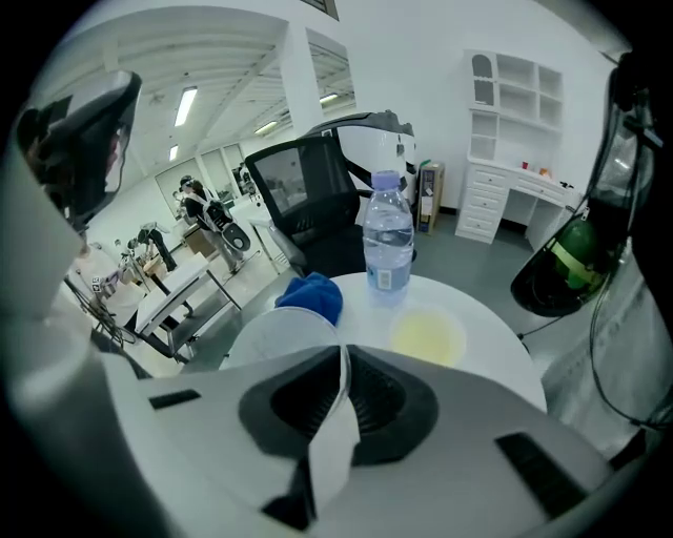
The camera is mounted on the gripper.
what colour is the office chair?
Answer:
black
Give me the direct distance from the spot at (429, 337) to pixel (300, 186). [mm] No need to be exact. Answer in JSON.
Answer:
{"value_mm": 772}
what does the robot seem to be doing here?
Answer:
tidying or wiping a table
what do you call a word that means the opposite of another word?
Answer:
a word with the opposite meaning is called an antonym.
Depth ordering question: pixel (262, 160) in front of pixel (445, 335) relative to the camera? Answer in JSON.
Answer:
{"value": false}
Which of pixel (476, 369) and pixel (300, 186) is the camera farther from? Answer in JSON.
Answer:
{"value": "pixel (300, 186)"}
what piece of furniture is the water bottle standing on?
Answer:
a white round table
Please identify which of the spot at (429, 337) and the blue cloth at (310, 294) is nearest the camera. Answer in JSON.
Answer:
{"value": "spot at (429, 337)"}
